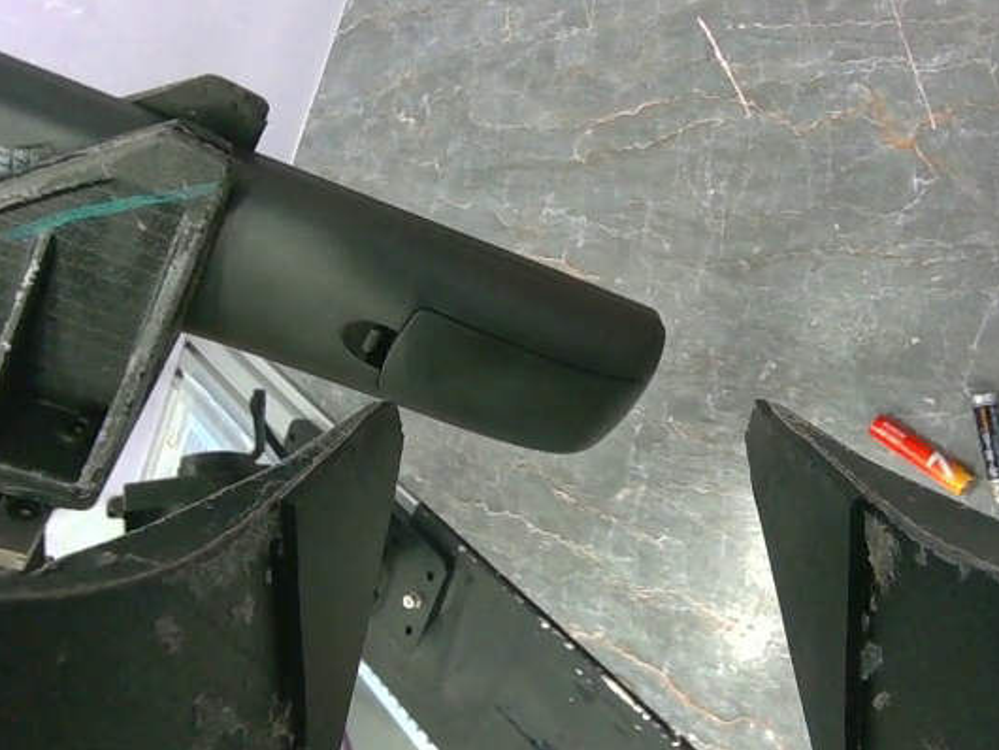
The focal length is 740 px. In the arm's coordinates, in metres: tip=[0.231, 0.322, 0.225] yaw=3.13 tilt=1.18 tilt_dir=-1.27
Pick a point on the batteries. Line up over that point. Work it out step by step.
Batteries: pixel (996, 447)
Spot straight below the gripper: (870, 445)
Offset right in the picture ≈ 0.049 m
Offset up in the picture ≈ -0.003 m
Picture right, in the arm's axes = (cos(yaw), sin(yaw)) = (cos(3.13), sin(3.13)) = (-1.000, 0.012)
Picture up, in the arm's axes = (-sin(yaw), cos(yaw)) = (-0.012, -1.000)
Move = offset right × picture right + offset up × picture up = 0.049 × (-1.000, 0.012) + (-0.003) × (-0.012, -1.000) = (-0.049, 0.004) m
Target = tip + move = (0.231, 0.322) + (-0.049, 0.004) = (0.182, 0.326) m
Distance to move = √((-0.049)² + 0.004²) = 0.049 m
Lined up before moving (within 0.02 m)? 0.049 ≥ 0.02, so no
